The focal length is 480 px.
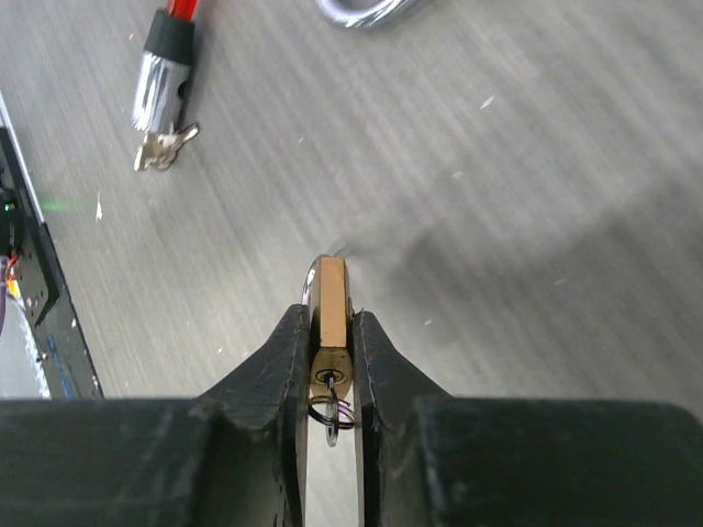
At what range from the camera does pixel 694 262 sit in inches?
4.88

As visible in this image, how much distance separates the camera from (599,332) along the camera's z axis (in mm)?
140

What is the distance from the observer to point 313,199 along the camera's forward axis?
0.684ft

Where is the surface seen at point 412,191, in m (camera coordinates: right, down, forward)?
(0.022, -0.027, 0.176)

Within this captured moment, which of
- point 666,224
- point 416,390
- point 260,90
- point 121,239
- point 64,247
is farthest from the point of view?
point 64,247

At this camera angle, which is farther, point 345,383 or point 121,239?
point 121,239

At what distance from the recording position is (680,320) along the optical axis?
12.7 centimetres

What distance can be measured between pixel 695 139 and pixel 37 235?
19.13 inches

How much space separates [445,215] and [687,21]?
83 mm

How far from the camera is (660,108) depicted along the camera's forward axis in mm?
125

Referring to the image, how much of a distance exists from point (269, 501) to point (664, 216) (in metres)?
0.12

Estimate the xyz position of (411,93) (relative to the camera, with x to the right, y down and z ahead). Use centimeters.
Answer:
(2.2, -6.1, 17.2)

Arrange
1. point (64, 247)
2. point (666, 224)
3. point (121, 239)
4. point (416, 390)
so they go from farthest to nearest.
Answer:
point (64, 247) > point (121, 239) > point (666, 224) > point (416, 390)

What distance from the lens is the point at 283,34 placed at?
210 millimetres

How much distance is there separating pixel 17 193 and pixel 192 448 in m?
0.51

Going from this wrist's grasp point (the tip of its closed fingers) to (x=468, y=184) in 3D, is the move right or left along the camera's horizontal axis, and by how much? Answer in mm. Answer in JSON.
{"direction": "right", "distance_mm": 45}

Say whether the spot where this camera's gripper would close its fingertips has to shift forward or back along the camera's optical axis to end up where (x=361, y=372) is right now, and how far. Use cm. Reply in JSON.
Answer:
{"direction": "back", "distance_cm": 5.0}

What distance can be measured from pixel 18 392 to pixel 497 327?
1.870ft

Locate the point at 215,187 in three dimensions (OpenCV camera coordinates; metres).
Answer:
(-0.073, -0.041, 0.253)

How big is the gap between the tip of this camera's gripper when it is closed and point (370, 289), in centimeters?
4.6

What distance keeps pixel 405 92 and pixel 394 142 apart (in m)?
0.02

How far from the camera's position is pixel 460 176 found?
0.16m

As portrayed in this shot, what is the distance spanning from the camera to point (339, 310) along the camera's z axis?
13.2cm

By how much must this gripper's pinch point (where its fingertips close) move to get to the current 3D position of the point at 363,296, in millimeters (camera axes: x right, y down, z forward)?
(10, -4, 46)

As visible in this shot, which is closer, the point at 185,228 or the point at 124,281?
the point at 185,228

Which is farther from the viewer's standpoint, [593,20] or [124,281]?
[124,281]

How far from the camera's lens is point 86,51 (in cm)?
33.8
